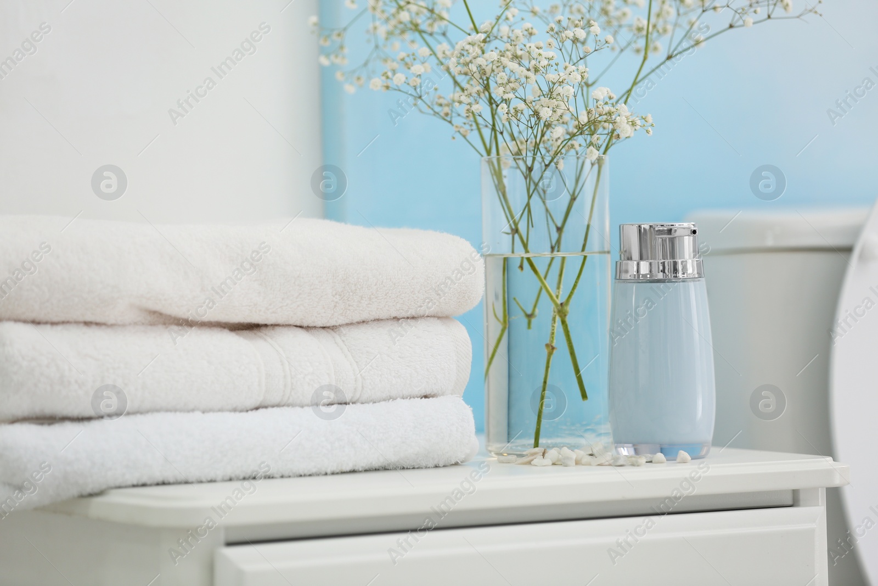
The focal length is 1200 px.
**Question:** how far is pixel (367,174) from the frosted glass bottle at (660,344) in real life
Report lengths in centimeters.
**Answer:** 39.7 cm

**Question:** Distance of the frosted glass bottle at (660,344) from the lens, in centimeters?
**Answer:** 80.9 cm

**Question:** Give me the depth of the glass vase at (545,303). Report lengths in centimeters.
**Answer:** 84.6 cm

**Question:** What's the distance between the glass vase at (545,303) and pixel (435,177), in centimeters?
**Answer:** 30.1 cm

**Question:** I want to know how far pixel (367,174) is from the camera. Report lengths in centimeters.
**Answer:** 111.0 cm

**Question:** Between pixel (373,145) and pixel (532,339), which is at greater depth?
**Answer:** pixel (373,145)

